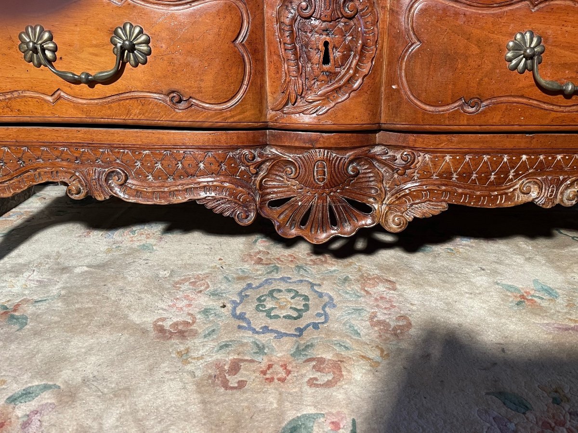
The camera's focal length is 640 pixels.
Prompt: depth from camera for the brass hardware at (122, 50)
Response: 0.716m

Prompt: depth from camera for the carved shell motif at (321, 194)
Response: 0.800m

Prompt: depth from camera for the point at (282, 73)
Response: 0.743m

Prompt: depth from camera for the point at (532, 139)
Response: 0.776m

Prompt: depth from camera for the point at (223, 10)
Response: 0.714m

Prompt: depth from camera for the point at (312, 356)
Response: 0.752m

